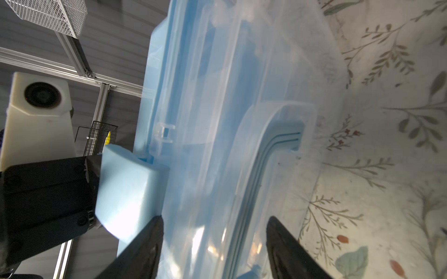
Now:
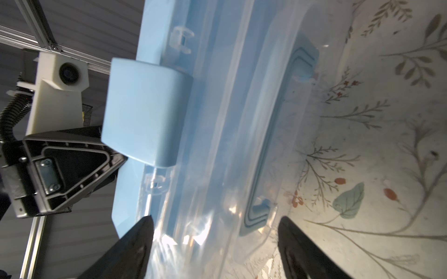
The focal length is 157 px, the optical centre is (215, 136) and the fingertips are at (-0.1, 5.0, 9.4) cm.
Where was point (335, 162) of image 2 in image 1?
[337, 217]
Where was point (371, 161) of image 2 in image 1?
[375, 225]
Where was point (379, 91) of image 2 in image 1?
[381, 146]
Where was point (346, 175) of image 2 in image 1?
[348, 233]
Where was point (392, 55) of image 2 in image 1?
[395, 109]
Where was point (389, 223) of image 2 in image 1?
out of view
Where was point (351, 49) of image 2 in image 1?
[352, 96]
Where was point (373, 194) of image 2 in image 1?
[378, 263]
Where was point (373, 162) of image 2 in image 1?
[377, 226]
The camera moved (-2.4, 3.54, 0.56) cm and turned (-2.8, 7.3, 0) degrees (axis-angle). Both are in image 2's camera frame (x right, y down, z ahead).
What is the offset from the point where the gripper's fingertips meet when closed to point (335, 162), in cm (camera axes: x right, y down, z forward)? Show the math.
In image 1: (337, 217)
Lens distortion: small, but non-square pixels can throw off triangulation
Depth by eye ≈ 14.6 cm
Right of the camera ≈ 11.3 cm
Down from the camera ≈ 2.3 cm
Offset = (right, down, depth) - fingertips = (11.3, 2.3, 14.6) - (-0.1, 5.0, 9.4) = (11.4, -2.7, 5.2) cm
Is that point where the fingertips would close? no
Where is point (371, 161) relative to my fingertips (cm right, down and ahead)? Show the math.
In image 1: (375, 225)
Lens distortion: small, but non-square pixels can throw off triangulation
Depth by eye ≈ 12.6 cm
Right of the camera = (x - centre x) × depth / focal length = (371 - 215) × 12.6 / 157 = 12.5 cm
Down from the camera = (y - centre y) × depth / focal length = (161 - 136) × 12.6 / 157 = 2.0 cm
Offset = (right, down, depth) - fingertips = (12.5, 2.0, 12.6) - (-0.1, 5.0, 9.4) = (12.6, -3.0, 3.2) cm
Is that point where the fingertips would close? no
